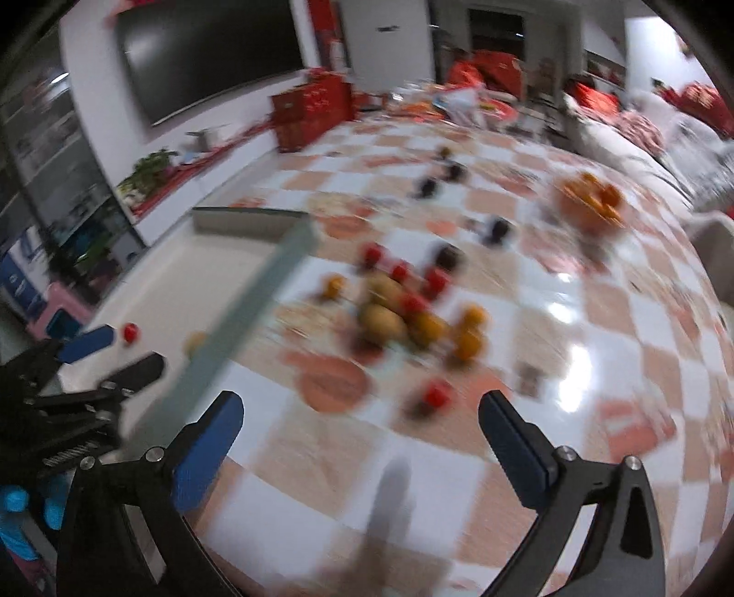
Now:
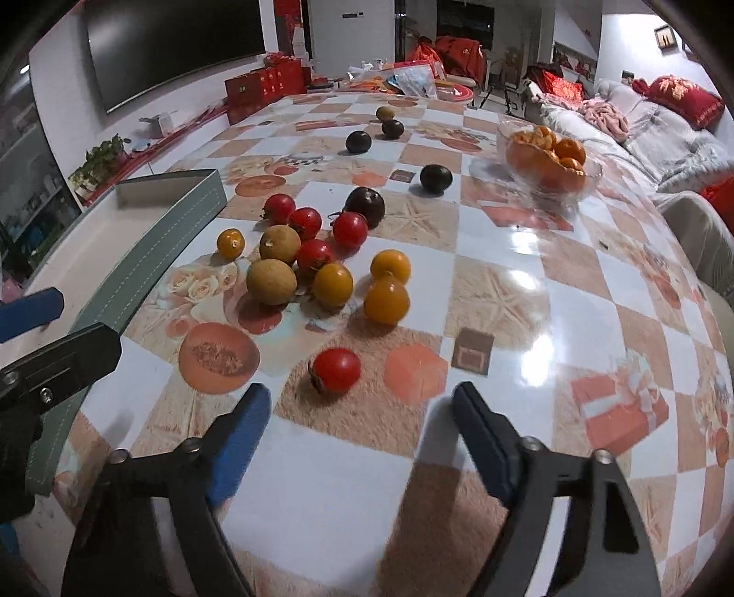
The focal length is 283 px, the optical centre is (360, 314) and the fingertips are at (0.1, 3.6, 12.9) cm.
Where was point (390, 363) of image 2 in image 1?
[473, 391]
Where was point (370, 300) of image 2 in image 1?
[461, 345]
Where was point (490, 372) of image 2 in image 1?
[542, 399]
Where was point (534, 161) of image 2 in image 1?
[579, 212]
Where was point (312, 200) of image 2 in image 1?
[401, 249]
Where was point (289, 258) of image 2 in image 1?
[392, 305]
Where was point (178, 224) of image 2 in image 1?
[281, 265]
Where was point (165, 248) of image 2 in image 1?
[270, 287]
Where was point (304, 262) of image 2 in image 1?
[405, 310]
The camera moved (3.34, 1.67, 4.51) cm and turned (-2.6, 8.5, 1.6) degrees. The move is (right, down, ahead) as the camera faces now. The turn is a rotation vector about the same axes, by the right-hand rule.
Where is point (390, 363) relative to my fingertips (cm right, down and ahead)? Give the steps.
Match in image 1: (473, 391)
Lens distortion: too large to triangulate
Estimated depth ≈ 13.0 cm
Right of the camera = (x - centre x) * depth / focal length = (390 - 360) * 13.0 / 283 = 1.4 cm
Down from the camera = (y - centre y) * depth / focal length = (363 - 314) * 13.0 / 283 = 2.3 cm
From the fingertips = (right, down, depth) - fingertips = (1.4, 2.3, 13.0) - (0.1, 3.6, 12.9) = (1.3, -1.3, 0.1) cm
Would the fingertips close on that exact spot? maybe
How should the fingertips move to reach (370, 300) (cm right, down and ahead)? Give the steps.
Match in image 1: (461, 345)
Lens distortion: too large to triangulate
Estimated depth ≈ 13.4 cm
Right of the camera = (x - centre x) * depth / focal length = (370 - 360) * 13.4 / 283 = 0.5 cm
Down from the camera = (y - centre y) * depth / focal length = (300 - 314) * 13.4 / 283 = -0.7 cm
From the fingertips = (right, down, depth) - fingertips = (0.5, -0.7, 13.4) - (0.1, 3.6, 12.9) = (0.4, -4.3, 0.5) cm
Would the fingertips close on that exact spot? no
